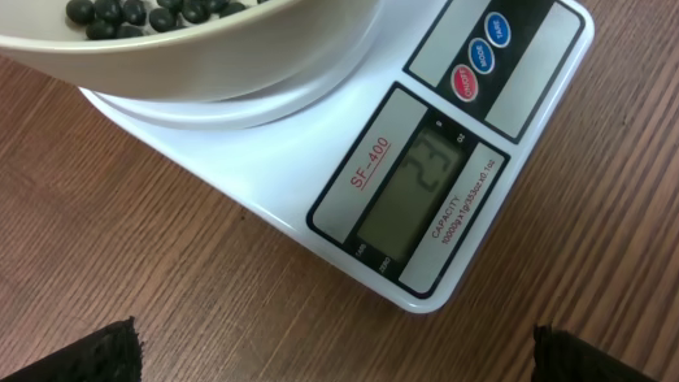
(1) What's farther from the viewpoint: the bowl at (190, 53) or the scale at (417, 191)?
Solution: The scale.
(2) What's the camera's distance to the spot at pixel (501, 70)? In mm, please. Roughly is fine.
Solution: About 174 millimeters.
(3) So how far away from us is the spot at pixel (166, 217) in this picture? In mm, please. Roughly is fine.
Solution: About 183 millimeters.
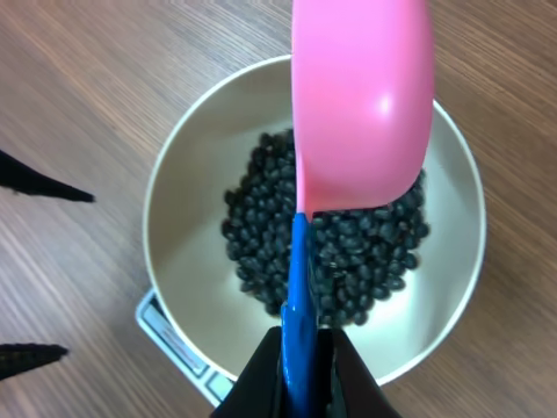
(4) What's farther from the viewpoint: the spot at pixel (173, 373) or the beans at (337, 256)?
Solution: The spot at pixel (173, 373).
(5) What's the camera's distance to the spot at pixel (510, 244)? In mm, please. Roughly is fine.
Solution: About 245 millimeters.
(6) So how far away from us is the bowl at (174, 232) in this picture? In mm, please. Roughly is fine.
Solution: About 220 millimeters.
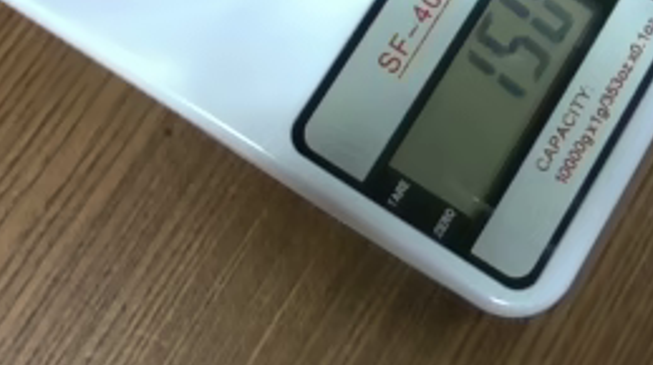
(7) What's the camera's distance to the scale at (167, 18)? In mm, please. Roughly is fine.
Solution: About 161 millimeters.
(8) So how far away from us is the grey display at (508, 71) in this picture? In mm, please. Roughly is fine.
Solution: About 160 millimeters.
